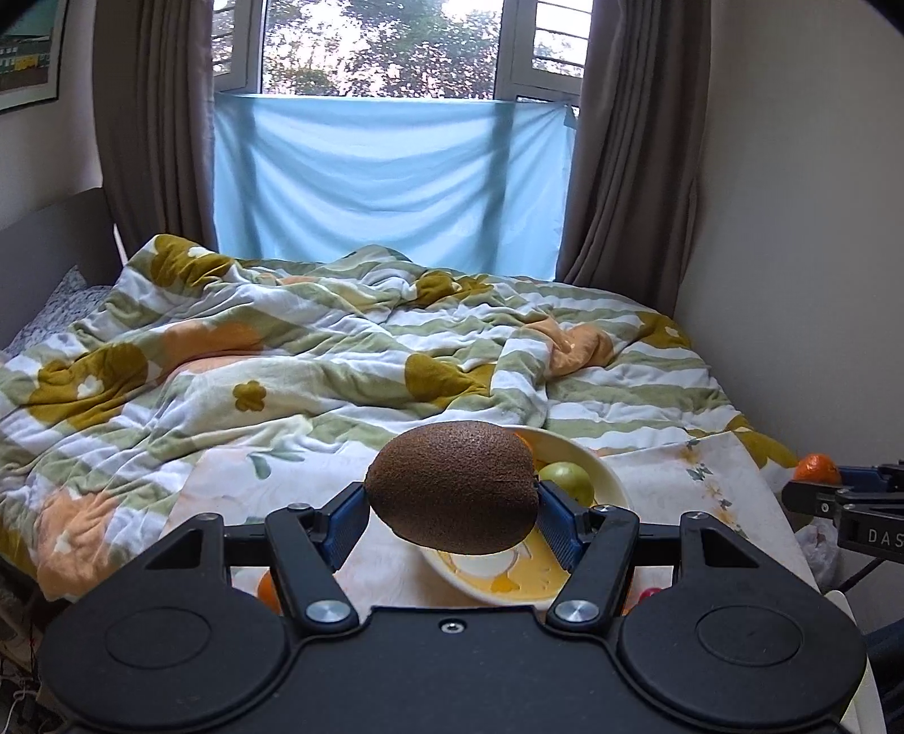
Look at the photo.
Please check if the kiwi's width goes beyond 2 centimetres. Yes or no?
Yes
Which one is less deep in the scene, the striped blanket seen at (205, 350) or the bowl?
The bowl
